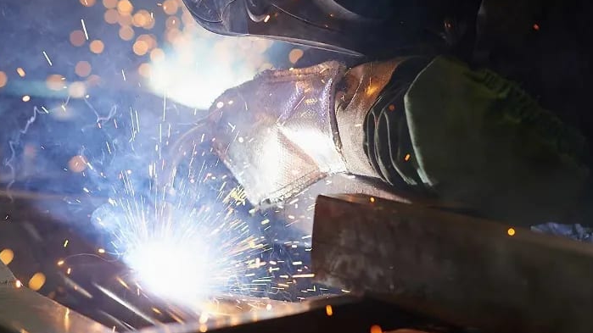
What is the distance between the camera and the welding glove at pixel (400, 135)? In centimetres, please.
Around 71.2 centimeters
